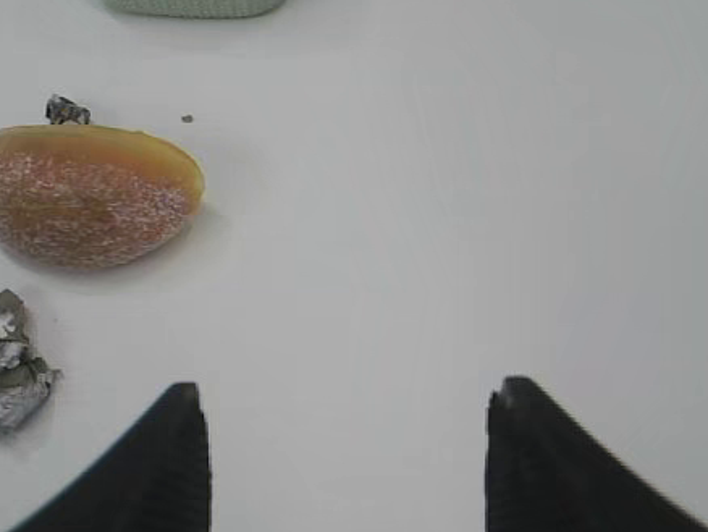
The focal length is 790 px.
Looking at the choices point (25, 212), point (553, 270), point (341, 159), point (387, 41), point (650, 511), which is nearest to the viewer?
point (650, 511)

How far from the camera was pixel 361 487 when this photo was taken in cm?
33.5

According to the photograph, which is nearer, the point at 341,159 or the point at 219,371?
the point at 219,371

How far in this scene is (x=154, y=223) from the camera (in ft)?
1.22

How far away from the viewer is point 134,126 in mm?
449

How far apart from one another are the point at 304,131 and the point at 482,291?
5.56 inches

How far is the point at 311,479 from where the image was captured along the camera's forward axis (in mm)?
336

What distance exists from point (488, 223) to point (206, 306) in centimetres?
15.2

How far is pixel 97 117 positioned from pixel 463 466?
0.922 ft

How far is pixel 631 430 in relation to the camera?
353 millimetres

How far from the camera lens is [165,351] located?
1.209 ft

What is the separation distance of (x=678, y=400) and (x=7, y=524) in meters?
0.29

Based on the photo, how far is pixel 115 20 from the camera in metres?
0.50

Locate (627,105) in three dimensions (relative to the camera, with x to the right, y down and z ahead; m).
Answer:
(0.163, -0.095, 0.470)

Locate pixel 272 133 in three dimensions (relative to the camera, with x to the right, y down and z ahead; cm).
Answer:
(-4.7, -7.6, 45.0)

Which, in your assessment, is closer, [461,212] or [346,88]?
[461,212]

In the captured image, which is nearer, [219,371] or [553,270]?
[219,371]

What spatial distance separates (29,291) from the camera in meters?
0.39

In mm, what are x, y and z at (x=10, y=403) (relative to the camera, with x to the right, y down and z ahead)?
(-143, 57, 335)

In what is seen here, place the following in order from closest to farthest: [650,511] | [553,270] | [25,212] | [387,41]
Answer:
[650,511]
[25,212]
[553,270]
[387,41]

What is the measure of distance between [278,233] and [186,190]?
0.182ft

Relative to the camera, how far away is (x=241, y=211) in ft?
1.37

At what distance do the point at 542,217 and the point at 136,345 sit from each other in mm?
216
